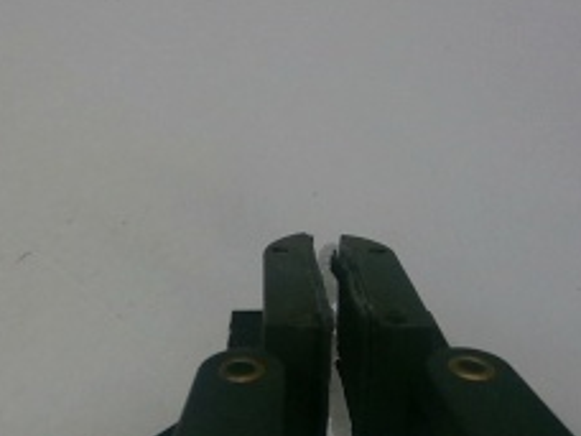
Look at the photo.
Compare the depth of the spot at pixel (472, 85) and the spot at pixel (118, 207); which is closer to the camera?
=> The spot at pixel (118, 207)
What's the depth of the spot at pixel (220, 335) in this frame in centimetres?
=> 17.1 centimetres
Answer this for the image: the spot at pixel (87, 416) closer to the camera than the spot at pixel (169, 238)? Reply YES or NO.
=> YES
